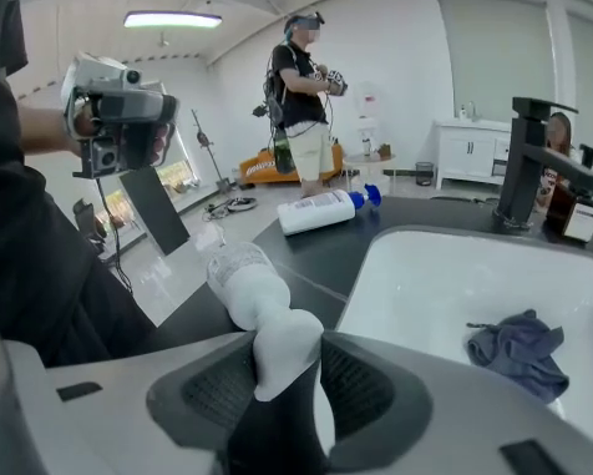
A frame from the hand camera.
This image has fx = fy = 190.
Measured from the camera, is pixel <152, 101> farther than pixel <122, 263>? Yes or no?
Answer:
no
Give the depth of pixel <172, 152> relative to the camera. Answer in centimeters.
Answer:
292
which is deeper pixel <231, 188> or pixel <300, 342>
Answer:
pixel <231, 188>
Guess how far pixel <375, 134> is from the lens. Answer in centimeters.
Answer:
214
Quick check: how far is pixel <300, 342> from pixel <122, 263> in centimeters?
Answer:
315
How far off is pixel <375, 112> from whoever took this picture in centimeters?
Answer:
210
